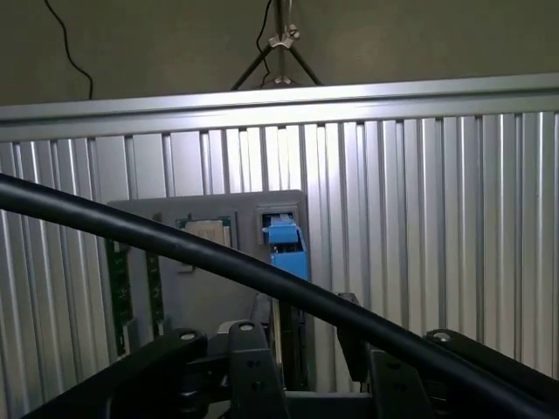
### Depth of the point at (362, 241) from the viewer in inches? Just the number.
14

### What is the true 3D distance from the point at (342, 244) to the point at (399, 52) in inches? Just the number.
43

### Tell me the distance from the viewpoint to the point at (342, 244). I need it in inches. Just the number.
14

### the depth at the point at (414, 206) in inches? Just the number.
14

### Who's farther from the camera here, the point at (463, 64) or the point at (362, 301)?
point at (463, 64)

